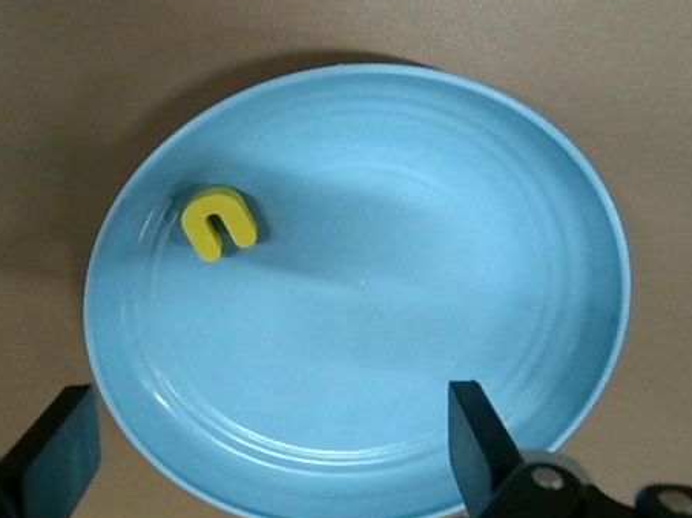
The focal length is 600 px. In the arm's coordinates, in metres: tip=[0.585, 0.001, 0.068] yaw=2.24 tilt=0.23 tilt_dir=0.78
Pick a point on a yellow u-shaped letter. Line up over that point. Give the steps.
Yellow u-shaped letter: at (221, 221)
Where the gripper would land: (278, 270)
Error right in the image ~ -0.020 m
Error up in the image ~ 0.022 m
Image right, in the arm's axes = (cos(yaw), sin(yaw)) = (cos(2.24), sin(2.24)) = (-0.620, 0.784)
Image up, in the arm's axes = (-sin(yaw), cos(yaw)) = (-0.784, -0.620)
Move = error right * image right + error up * image up = -0.020 * (-0.620, 0.784) + 0.022 * (-0.784, -0.620) = (-0.005, -0.029) m
New position = tip + move = (0.585, 0.001) + (-0.005, -0.029) = (0.580, -0.028) m
Length of the move = sqrt((-0.005)**2 + (-0.029)**2) = 0.029 m
Lined up before the move (within 0.02 m)? 0.029 >= 0.02, so no
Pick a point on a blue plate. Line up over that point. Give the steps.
Blue plate: at (496, 264)
Where the gripper would land: (278, 270)
Error right in the image ~ 0.084 m
Error up in the image ~ 0.000 m
Image right, in the arm's axes = (cos(yaw), sin(yaw)) = (cos(2.24), sin(2.24)) = (-0.620, 0.784)
Image up, in the arm's axes = (-sin(yaw), cos(yaw)) = (-0.784, -0.620)
Move = error right * image right + error up * image up = 0.084 * (-0.620, 0.784) + 0.000 * (-0.784, -0.620) = (-0.052, 0.066) m
New position = tip + move = (0.585, 0.001) + (-0.052, 0.066) = (0.533, 0.067) m
Length of the move = sqrt((-0.052)**2 + 0.066**2) = 0.084 m
Lined up before the move (within 0.02 m)? 0.084 >= 0.02, so no
